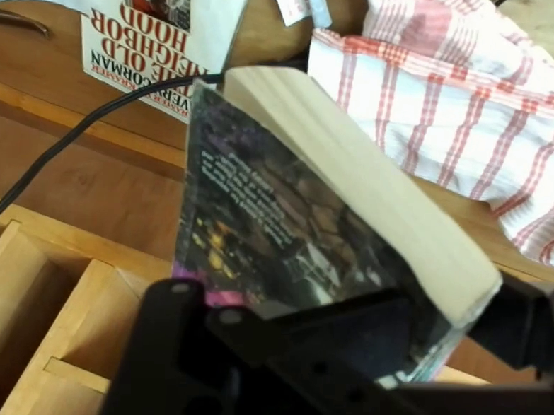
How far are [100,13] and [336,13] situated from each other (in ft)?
0.569

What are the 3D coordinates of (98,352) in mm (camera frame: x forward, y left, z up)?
(403, 134, -110)

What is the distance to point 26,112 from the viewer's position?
578mm

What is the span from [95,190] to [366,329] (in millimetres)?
495

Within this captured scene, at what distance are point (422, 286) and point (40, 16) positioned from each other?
1.398ft

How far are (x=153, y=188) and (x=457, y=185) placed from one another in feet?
1.062

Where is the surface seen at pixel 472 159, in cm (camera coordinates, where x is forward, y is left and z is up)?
(35.8, -13.9, 3.4)

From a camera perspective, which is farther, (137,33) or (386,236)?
(137,33)

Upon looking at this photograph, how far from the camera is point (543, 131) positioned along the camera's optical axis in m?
0.319

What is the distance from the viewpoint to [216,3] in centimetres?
33.1

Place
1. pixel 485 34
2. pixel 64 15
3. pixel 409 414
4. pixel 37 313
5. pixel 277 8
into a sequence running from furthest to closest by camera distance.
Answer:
1. pixel 37 313
2. pixel 64 15
3. pixel 277 8
4. pixel 485 34
5. pixel 409 414

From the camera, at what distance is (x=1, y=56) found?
52.6cm

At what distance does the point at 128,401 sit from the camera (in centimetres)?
8.9

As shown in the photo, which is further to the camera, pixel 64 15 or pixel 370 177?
pixel 64 15

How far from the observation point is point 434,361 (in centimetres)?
14.0

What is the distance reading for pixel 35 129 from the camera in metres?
0.604

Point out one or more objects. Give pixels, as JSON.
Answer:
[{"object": "black cord", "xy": [33, 169]}]

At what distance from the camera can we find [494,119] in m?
0.327
